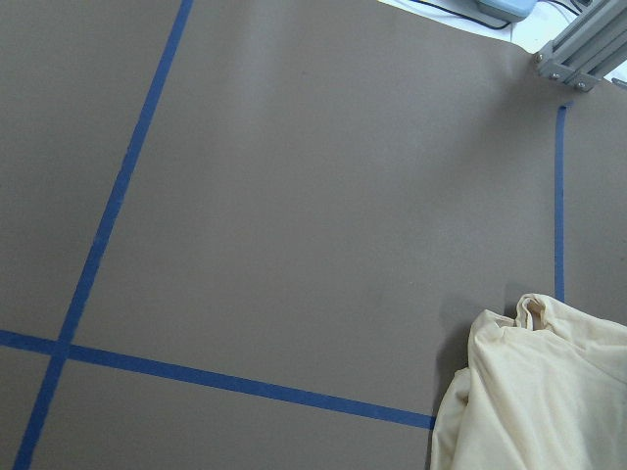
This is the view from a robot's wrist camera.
Query: how far between the point at 155,310 and the point at 265,207
Give it in centimeters. Digits only.
Result: 11.8
Query: How far back from the lens is the point at 553,313? Give it in centimeters. Digits only.
Result: 39.5
Query: In terms of depth, which comes first from the camera: the point at 53,122 or the point at 457,156?
Result: point at 53,122
